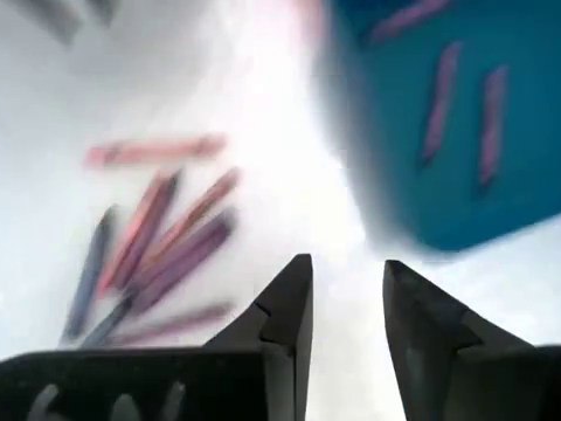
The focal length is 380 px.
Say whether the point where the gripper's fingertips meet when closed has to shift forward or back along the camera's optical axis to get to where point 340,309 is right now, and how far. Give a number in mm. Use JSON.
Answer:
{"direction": "forward", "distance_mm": 171}

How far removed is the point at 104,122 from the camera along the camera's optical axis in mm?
296

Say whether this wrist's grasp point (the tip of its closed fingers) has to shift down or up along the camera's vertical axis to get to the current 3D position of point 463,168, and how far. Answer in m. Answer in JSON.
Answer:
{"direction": "up", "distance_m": 0.050}

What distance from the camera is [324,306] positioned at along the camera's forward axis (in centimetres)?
28.0

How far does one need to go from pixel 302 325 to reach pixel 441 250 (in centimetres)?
23.1

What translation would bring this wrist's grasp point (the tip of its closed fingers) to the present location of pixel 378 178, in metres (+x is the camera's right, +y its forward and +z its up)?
(0.052, 0.166, 0.042)

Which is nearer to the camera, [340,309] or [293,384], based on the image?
[293,384]

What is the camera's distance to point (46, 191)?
29.7 centimetres

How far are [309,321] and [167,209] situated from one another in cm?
22.9

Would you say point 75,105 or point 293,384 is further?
point 75,105

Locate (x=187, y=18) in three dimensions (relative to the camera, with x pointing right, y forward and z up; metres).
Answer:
(-0.071, 0.299, 0.149)

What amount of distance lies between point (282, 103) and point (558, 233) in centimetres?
23.0

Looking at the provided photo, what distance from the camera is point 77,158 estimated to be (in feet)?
0.97

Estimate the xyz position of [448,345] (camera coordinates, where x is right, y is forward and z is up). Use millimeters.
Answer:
(29, 62, -23)

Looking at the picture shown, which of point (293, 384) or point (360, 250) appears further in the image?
point (360, 250)

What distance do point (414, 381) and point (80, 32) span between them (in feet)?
1.09

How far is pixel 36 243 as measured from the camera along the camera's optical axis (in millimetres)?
294

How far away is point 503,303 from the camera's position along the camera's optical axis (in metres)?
0.26

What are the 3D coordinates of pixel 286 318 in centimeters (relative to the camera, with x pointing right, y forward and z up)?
(0.1, 6.8, -1.9)

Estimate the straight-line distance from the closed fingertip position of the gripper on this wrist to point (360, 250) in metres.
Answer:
0.18

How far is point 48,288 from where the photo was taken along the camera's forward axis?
288 millimetres

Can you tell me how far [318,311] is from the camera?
0.909 feet

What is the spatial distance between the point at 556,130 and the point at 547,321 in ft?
0.47

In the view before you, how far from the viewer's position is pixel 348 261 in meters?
0.28

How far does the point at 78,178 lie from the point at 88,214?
28 mm
